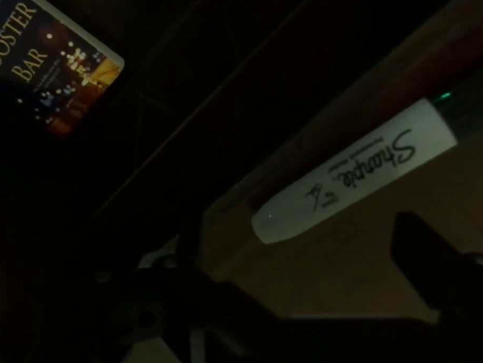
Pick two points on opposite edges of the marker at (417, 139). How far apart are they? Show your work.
Real size: about 2.1 cm
Edge pixels: (401, 111), (429, 160)
Apparent size = sqrt((429 - 401)^2 + (160 - 111)^2) = 56 px
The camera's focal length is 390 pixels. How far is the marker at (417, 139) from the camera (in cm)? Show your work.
Distance = focal length * real size / apparent size = 390 * 2.1 / 56 = 14.6 cm
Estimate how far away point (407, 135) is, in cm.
14.8
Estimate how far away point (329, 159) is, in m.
0.165
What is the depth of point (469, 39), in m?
0.137
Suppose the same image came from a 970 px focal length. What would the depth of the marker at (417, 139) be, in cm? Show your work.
Distance = focal length * real size / apparent size = 970 * 2.1 / 56 = 36.4 cm
